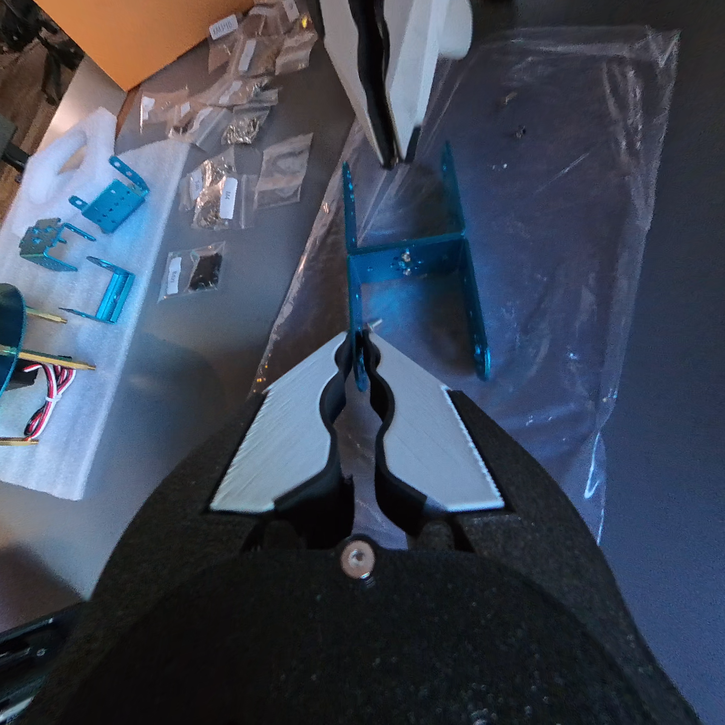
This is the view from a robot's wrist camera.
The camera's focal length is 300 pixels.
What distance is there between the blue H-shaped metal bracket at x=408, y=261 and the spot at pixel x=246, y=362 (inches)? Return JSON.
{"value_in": 4.5}
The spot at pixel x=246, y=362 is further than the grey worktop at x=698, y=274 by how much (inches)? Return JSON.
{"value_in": 2.6}
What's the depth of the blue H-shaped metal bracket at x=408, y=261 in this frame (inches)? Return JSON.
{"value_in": 6.0}
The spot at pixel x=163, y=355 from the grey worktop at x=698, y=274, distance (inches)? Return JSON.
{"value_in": 11.6}
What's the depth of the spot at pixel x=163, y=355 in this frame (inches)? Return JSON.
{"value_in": 8.5}
